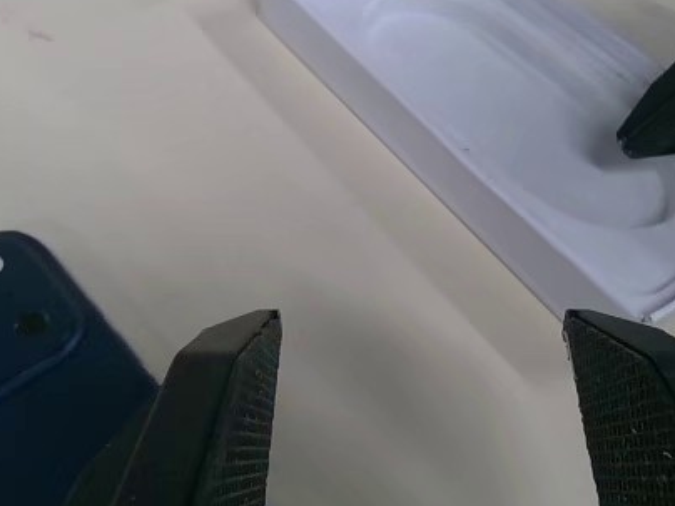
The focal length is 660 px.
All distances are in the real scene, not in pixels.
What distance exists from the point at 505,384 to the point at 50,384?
102 mm

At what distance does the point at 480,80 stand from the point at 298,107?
0.208 feet

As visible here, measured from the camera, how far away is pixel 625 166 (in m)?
0.20

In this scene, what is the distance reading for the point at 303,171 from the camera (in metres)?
0.20

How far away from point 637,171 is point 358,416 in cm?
12.1

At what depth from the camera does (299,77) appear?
0.740 feet

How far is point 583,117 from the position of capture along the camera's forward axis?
21.6 centimetres

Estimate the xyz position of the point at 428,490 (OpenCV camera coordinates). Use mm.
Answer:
(19, 50, 135)

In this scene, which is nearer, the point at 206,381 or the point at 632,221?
the point at 206,381

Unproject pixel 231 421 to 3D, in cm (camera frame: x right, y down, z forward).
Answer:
(-1.2, 1.9, 7.2)

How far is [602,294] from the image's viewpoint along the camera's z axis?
159 millimetres

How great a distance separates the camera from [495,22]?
0.24 m

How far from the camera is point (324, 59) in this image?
219 mm

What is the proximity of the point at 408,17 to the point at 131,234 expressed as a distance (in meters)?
0.13

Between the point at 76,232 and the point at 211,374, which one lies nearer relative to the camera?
the point at 211,374

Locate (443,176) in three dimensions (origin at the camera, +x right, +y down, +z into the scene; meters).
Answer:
(0.031, -0.022, 0.191)

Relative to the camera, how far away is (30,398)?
135 mm

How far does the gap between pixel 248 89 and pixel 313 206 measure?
5.5 cm

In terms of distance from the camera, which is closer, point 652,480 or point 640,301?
point 652,480

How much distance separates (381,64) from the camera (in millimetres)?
226
